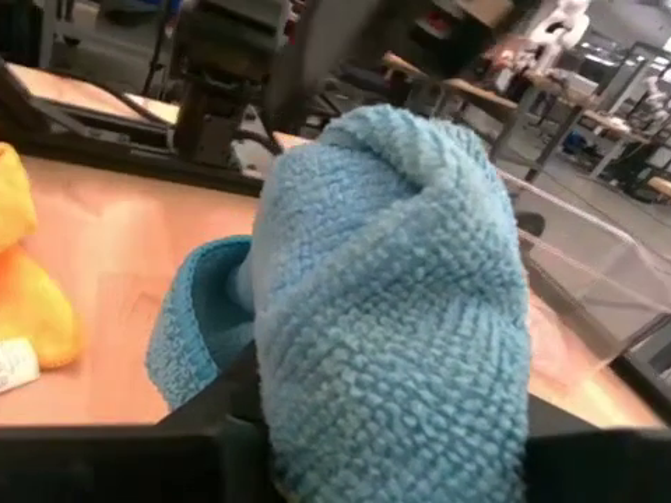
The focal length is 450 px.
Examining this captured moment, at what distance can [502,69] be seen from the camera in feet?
10.26

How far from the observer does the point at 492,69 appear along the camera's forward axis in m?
3.16

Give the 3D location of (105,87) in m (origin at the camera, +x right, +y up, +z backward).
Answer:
(-0.242, 0.173, -0.459)

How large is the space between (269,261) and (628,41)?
238.82 inches

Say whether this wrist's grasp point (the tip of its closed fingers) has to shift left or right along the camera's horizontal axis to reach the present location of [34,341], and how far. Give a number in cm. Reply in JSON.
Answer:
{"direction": "left", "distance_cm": 14.3}

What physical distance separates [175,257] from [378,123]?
264 millimetres

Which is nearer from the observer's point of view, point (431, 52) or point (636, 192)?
point (431, 52)

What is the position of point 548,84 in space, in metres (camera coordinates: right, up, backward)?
(1.358, 1.072, -3.038)

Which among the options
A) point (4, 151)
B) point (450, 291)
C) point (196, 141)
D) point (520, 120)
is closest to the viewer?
point (450, 291)

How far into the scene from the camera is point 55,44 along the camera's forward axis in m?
2.16

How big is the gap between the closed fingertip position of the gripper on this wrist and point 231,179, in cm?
32.0

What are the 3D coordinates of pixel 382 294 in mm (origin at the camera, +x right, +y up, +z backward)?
(6, -6, -61)

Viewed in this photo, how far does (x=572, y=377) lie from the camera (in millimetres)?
374

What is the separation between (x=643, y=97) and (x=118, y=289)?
5.96 metres

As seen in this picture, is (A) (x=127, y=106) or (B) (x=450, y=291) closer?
(B) (x=450, y=291)

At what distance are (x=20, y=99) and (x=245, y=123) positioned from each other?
0.621 feet

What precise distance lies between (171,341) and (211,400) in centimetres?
5.2

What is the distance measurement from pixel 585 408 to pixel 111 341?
1.144ft

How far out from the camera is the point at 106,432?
0.112ft

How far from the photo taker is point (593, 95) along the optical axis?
3275 mm

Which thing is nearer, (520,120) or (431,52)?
(431,52)

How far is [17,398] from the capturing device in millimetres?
185

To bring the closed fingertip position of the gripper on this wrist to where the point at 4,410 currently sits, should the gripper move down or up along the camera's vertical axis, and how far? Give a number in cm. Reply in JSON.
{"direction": "down", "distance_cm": 4.8}

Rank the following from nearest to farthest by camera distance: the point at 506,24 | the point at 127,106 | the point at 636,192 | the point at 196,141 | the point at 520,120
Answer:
the point at 506,24
the point at 196,141
the point at 127,106
the point at 520,120
the point at 636,192

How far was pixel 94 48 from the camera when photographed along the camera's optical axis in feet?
7.98

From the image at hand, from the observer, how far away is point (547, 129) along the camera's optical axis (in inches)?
158.47

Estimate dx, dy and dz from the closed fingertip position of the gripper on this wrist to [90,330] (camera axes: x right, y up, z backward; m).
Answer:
(-0.131, -0.023, -0.120)
